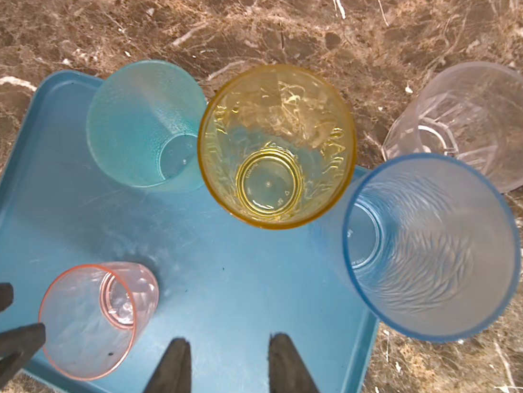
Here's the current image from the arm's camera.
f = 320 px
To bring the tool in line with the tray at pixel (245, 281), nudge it right.
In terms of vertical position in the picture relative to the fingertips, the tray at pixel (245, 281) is further up.
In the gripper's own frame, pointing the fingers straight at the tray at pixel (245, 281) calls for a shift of 1.6 cm to the right and 13.0 cm down.
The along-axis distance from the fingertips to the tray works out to 15.8 cm.
